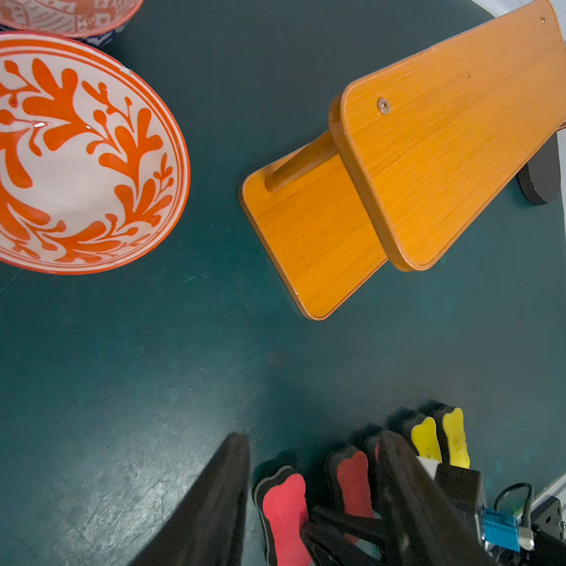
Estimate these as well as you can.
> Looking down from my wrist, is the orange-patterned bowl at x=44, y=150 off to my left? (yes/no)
yes
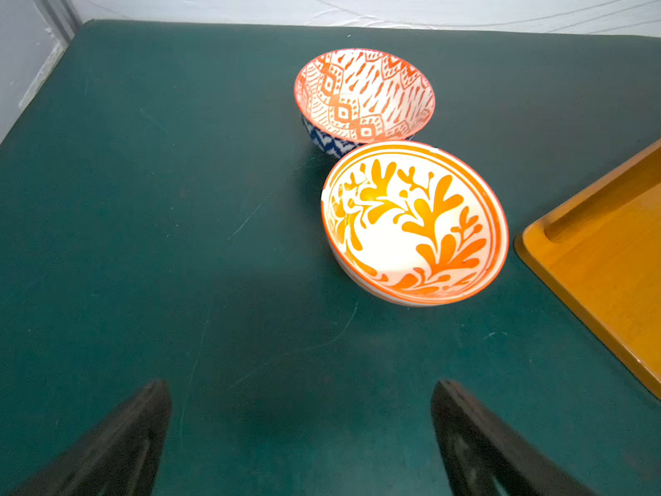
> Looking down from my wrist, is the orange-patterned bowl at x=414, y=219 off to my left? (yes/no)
no
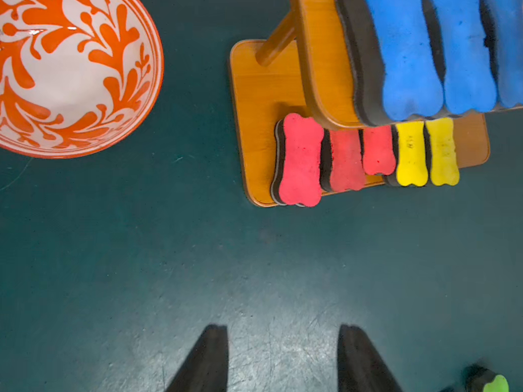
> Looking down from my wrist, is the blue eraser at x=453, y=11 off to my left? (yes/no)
no
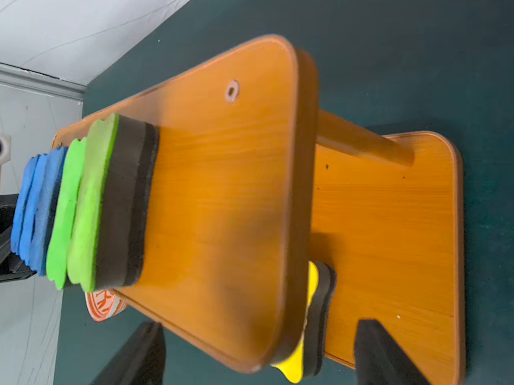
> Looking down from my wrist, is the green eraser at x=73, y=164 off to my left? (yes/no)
yes
